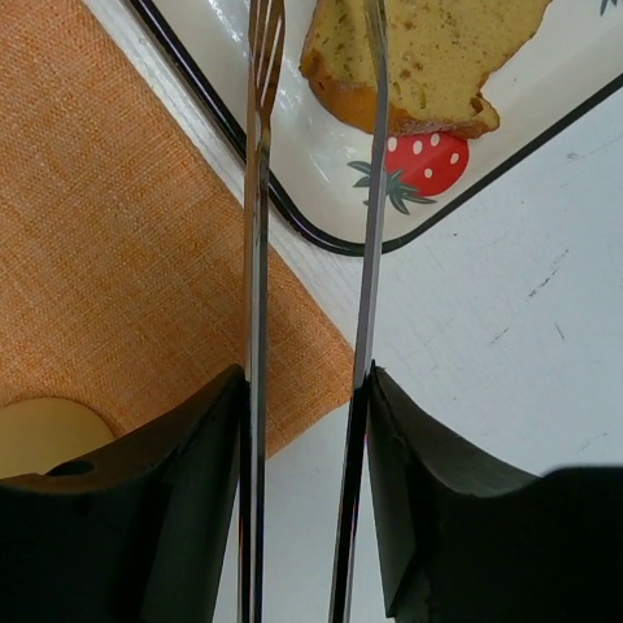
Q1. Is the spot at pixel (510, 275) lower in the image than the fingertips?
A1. No.

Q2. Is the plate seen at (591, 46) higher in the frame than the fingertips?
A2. Yes.

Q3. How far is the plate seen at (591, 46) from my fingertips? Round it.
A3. About 22 cm.

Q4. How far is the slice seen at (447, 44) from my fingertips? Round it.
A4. About 15 cm.

